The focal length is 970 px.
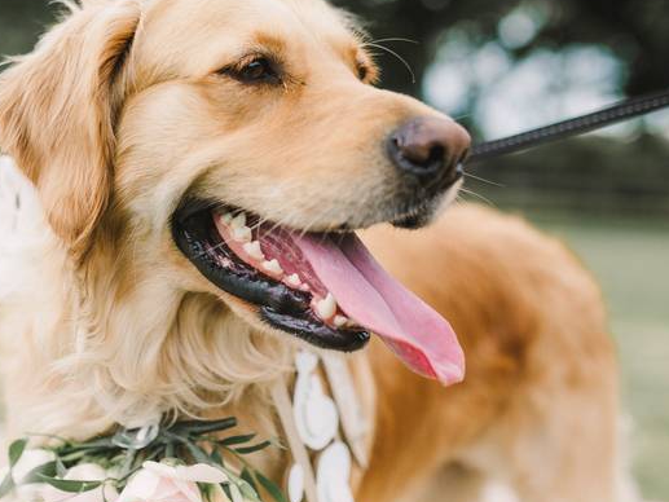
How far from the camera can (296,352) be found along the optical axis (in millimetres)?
2297

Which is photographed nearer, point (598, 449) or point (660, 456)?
point (598, 449)

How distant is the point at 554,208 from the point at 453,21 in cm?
677

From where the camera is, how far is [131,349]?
2170 mm

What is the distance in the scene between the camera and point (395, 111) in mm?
1973

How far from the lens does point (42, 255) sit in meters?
2.26

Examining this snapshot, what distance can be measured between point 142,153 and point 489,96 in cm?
2837

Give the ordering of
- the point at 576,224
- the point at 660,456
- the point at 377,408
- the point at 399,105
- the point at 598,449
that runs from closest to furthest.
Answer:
the point at 399,105, the point at 377,408, the point at 598,449, the point at 660,456, the point at 576,224

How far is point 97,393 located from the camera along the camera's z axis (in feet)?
7.19

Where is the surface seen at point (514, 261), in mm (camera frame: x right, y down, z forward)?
(552, 31, 3104)

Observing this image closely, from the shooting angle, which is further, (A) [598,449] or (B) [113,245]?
(A) [598,449]

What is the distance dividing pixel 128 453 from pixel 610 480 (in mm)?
1672

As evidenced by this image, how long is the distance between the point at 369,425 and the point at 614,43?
28273 millimetres

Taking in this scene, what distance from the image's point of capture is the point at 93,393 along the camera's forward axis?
7.20 ft

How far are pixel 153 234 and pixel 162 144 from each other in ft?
0.67

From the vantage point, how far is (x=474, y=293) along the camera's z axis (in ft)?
9.71

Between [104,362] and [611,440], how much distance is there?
1.72 m

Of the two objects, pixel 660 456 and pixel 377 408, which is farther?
pixel 660 456

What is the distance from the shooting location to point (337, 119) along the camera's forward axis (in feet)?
6.65

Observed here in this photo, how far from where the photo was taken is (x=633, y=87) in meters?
29.5

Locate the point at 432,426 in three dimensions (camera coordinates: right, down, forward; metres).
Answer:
(0.27, 0.49, 2.85)

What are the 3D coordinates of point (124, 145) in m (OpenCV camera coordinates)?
(-0.48, -0.24, 2.19)

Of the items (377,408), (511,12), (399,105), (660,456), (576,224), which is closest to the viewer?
(399,105)
